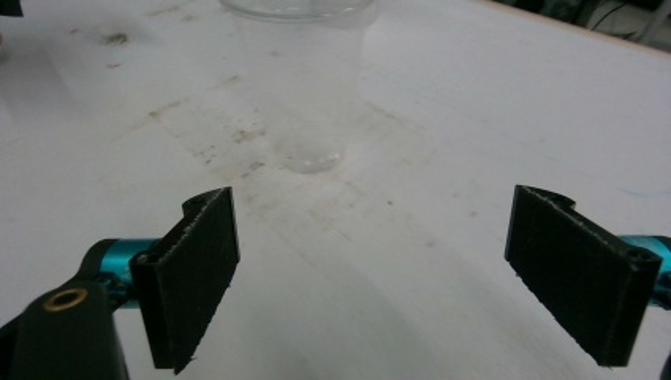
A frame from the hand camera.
- Compute the depth of the point at (208, 57) in camera coordinates. Measure in millimetres. Number only.
= 302
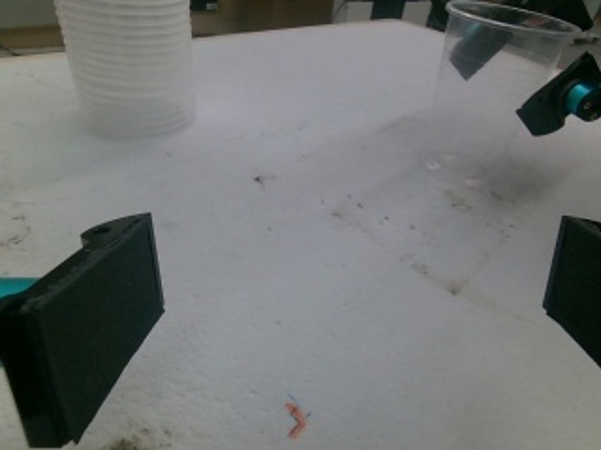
- Compute the depth of the point at (245, 299) in camera coordinates. Measure in millimetres. Number only.
= 165
